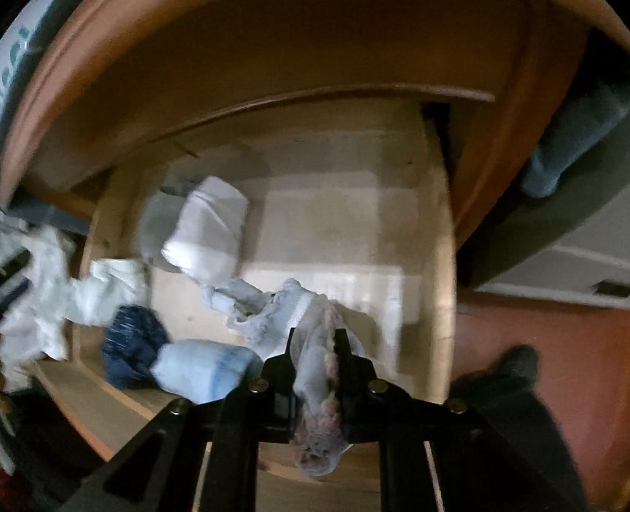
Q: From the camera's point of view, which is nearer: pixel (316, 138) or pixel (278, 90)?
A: pixel (278, 90)
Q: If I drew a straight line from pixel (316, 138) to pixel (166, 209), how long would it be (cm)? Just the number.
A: 19.8
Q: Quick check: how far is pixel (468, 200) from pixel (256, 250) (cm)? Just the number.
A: 21.1
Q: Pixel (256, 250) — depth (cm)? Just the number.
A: 27.5
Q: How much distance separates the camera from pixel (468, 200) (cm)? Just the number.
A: 16.5
